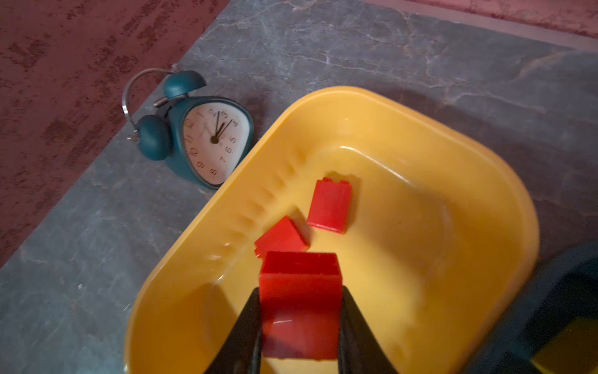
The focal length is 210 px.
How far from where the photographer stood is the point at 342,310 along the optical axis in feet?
0.255

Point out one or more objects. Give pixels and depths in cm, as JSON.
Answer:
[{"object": "red brick", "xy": [299, 275], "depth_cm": 7.8}, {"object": "teal alarm clock", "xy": [207, 139], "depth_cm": 20.2}, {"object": "orange-yellow tub", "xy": [505, 181], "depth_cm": 10.9}]

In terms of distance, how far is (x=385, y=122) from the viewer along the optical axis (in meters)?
0.151

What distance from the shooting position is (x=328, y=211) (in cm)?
18.0

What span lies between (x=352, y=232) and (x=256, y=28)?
322 mm

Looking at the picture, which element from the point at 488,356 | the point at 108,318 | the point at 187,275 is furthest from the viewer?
the point at 108,318

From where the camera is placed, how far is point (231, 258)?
0.204m

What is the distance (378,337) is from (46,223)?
49.3 cm

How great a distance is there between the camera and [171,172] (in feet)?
0.927

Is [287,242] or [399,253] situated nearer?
[399,253]

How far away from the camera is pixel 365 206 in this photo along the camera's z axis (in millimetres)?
185

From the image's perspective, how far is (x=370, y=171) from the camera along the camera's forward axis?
0.192 m

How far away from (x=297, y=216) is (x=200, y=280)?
0.103 metres

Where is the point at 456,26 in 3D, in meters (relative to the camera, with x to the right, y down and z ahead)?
(0.169, -0.152, 0.220)

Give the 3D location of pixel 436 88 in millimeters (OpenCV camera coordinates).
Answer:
(137, -84, 205)

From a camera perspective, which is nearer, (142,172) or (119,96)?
(142,172)

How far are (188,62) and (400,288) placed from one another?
41.8cm

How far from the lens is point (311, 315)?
0.258 feet
